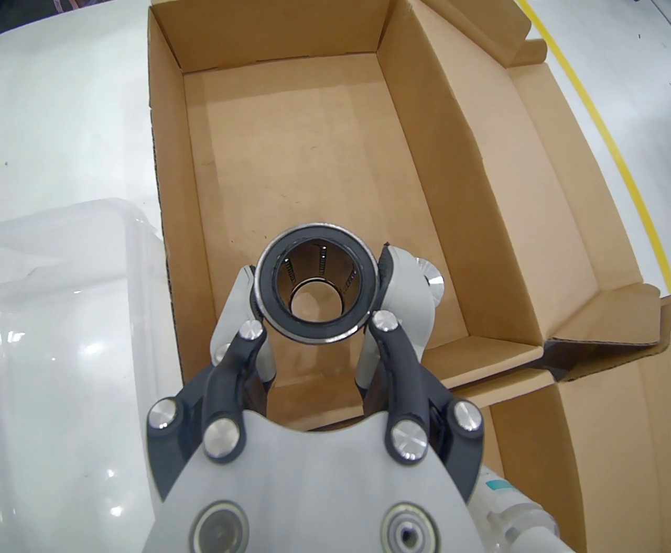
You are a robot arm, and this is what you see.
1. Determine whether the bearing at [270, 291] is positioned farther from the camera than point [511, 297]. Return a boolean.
False
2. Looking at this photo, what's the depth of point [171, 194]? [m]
That's 0.160 m.
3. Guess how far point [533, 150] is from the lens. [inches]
Its depth is about 10.2 in.
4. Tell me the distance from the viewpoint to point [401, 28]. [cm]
The depth is 21.5 cm.
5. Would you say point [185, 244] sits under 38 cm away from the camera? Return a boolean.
True
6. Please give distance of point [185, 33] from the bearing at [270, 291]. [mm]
Roughly 250 mm.
